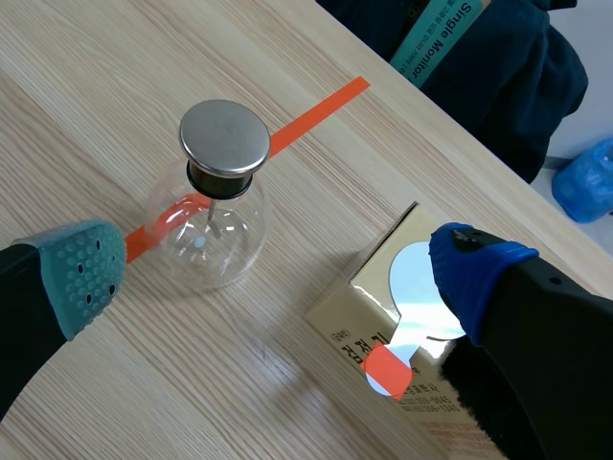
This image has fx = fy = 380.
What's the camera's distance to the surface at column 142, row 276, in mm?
I'd say 303 mm.

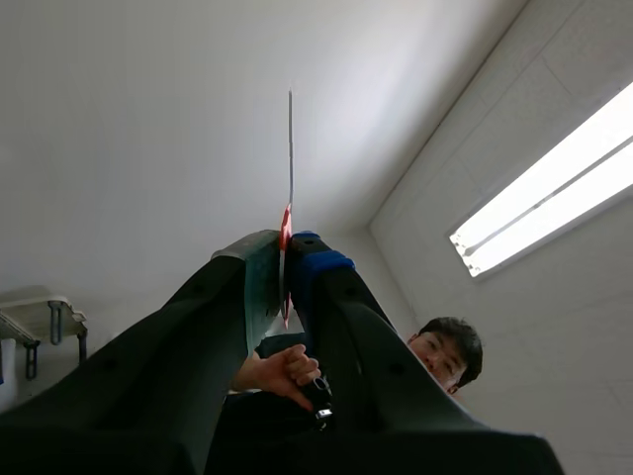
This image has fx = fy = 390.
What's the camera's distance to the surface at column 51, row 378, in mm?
I'd say 1960 mm.

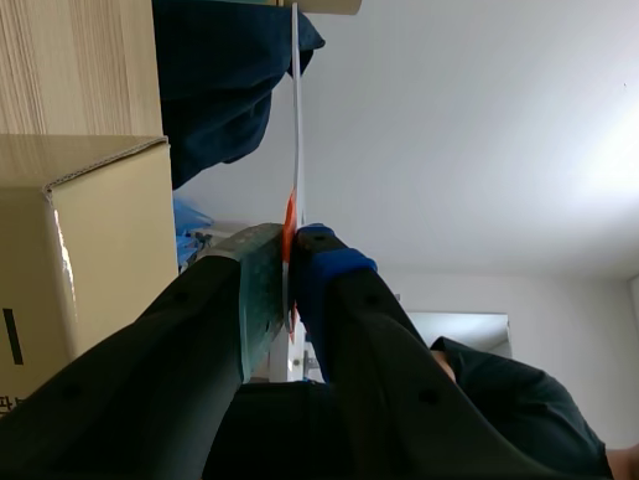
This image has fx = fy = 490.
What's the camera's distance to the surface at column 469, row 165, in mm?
I'd say 1562 mm.

